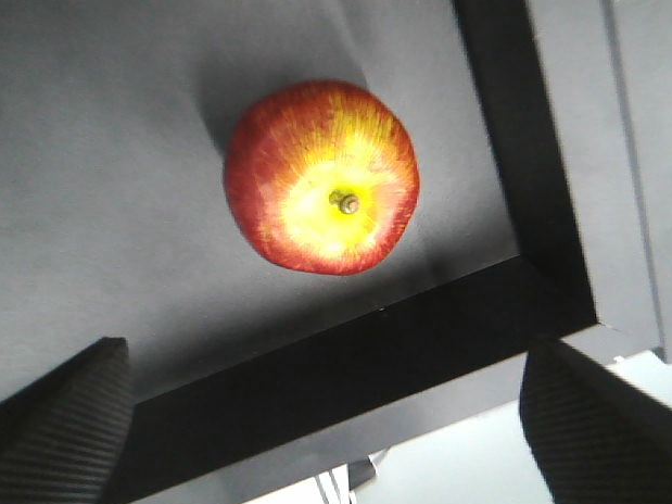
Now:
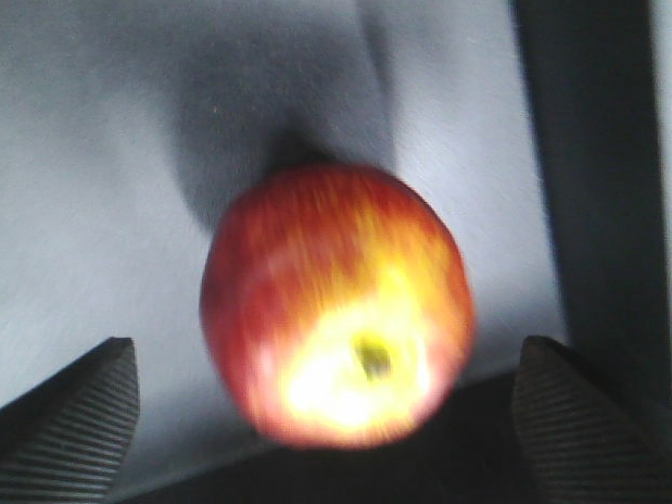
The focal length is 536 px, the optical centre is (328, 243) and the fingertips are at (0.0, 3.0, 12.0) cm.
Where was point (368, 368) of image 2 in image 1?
[342, 204]
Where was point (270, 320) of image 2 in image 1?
[272, 169]
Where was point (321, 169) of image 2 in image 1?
[307, 81]
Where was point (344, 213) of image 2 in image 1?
[321, 97]
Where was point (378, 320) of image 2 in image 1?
[347, 167]
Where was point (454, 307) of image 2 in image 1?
[402, 164]
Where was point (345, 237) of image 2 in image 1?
[322, 111]
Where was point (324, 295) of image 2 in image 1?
[308, 148]
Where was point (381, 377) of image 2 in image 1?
[352, 211]
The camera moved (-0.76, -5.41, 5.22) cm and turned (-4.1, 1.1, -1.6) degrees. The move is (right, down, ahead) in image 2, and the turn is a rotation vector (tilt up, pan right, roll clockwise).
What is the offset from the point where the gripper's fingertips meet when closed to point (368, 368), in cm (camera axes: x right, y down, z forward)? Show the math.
In image 1: (342, 204)
Lens distortion: small
Without the rotation = (342, 204) rotated by (4.1, -1.1, 1.6) degrees = (333, 165)
Parallax in y = 165 - 368 = -203 px
Pixels from centre = 165 - 243 = -78 px
Depth = (focal length * move down - pixels from centre * move ahead) / parallax = (536 * (-5.41) - (-78) * 5.22) / (-203) = (-2899.76 - (-407.16)) / (-203) = -2492.6 / (-203) = 12.3 cm
Right of the camera = (x - centre x) * depth / focal length = (368 - 328) * 12.3 / 536 = 0.9 cm
Down from the camera = (y - centre y) * depth / focal length = (368 - 243) * 12.3 / 536 = 2.9 cm
Offset = (right, down, depth) - fingertips = (0.9, 2.9, 12.3) - (0.0, 3.0, 12.0) = (0.9, -0.1, 0.3) cm
Would the fingertips close on that exact spot? yes
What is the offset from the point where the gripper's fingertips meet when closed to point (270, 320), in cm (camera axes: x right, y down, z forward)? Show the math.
In image 1: (272, 169)
Lens distortion: small
Without the rotation = (272, 169) rotated by (4.1, -1.1, 1.6) degrees = (263, 128)
Parallax in y = 128 - 320 = -192 px
Pixels from centre = 128 - 243 = -115 px
Depth = (focal length * move down - pixels from centre * move ahead) / parallax = (536 * (-5.41) - (-115) * 5.22) / (-192) = (-2899.76 - (-600.3)) / (-192) = -2299.46 / (-192) = 12.0 cm
Right of the camera = (x - centre x) * depth / focal length = (270 - 328) * 12.0 / 536 = -1.3 cm
Down from the camera = (y - centre y) * depth / focal length = (320 - 243) * 12.0 / 536 = 1.7 cm
Offset = (right, down, depth) - fingertips = (-1.3, 1.7, 12.0) - (0.0, 3.0, 12.0) = (-1.3, -1.3, 0.0) cm
Would the fingertips close on that exact spot? maybe
